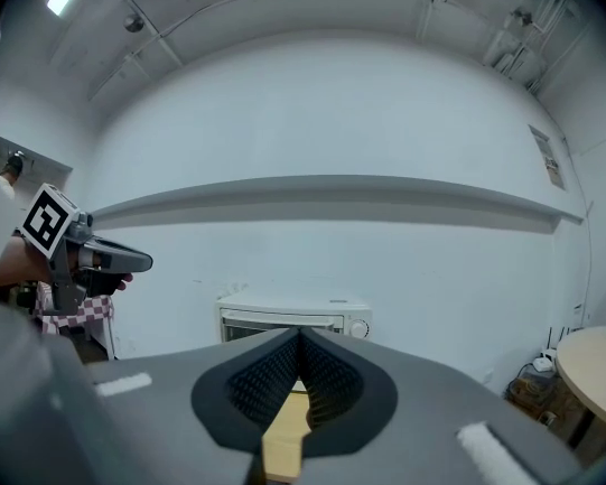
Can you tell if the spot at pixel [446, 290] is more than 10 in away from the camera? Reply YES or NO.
YES
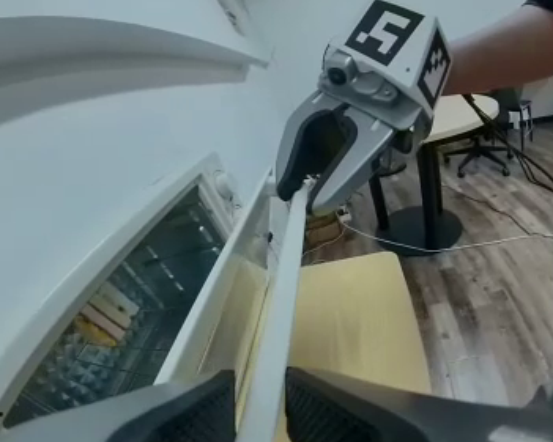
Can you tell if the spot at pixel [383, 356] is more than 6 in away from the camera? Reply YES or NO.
YES
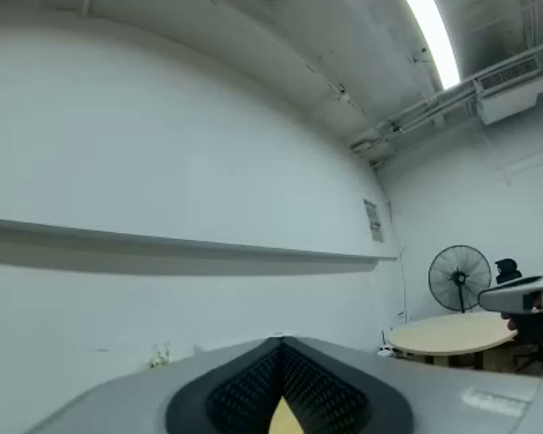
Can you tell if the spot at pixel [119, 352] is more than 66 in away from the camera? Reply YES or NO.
NO
